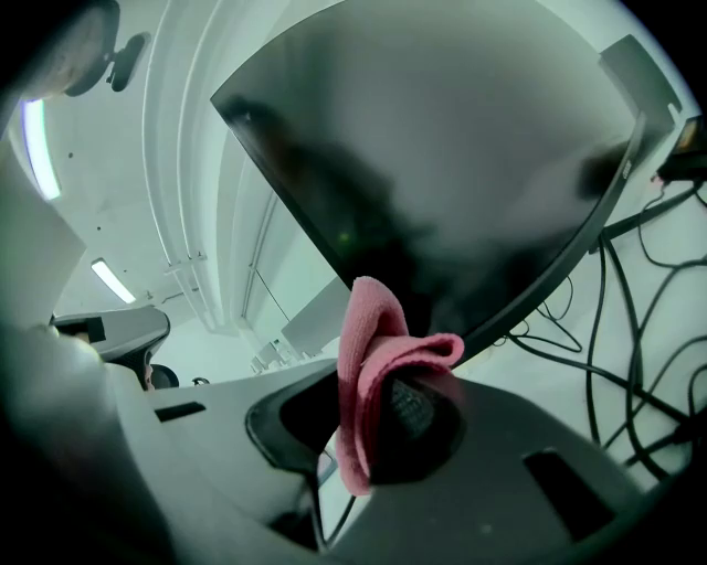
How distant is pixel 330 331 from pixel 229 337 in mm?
3561

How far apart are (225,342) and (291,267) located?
3128 millimetres

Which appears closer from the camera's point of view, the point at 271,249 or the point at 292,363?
the point at 292,363

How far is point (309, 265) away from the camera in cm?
108.6

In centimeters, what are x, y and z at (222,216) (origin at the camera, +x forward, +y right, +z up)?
(106.3, -105.8, 47.5)

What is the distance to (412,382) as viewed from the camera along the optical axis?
69 millimetres

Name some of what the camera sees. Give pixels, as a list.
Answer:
- cloth (369, 353)

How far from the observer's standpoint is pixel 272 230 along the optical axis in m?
1.19

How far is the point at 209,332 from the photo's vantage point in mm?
2758

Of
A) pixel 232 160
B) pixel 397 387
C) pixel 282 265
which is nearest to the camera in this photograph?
pixel 397 387

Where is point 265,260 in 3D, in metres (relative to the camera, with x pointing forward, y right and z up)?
(1.442, -0.854, 0.152)

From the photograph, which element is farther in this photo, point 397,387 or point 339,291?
point 339,291

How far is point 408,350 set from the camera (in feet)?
0.26

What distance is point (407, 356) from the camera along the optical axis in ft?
0.26

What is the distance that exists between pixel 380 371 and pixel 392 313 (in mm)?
33

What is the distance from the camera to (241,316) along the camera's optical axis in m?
2.87

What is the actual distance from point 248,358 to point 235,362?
265 millimetres

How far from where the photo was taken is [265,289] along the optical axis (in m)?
1.69
